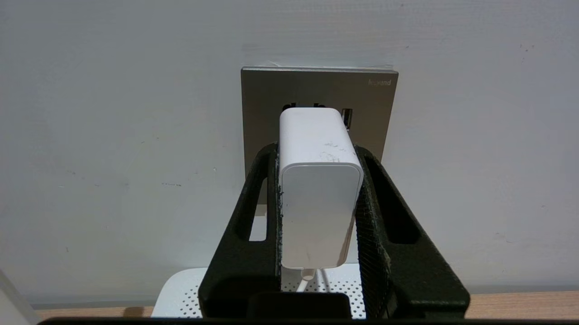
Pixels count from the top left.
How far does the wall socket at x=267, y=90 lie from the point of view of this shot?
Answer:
Roughly 16.8cm.
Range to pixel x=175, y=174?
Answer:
Its depth is about 19.8cm.
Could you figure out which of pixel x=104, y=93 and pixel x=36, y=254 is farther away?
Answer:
Pixel x=36, y=254 is the farther one.
